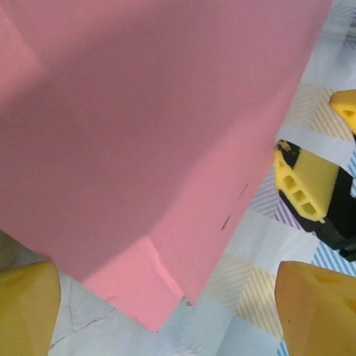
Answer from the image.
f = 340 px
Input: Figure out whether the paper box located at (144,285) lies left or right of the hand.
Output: Left.
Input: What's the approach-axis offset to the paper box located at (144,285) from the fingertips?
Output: 2.0 inches.
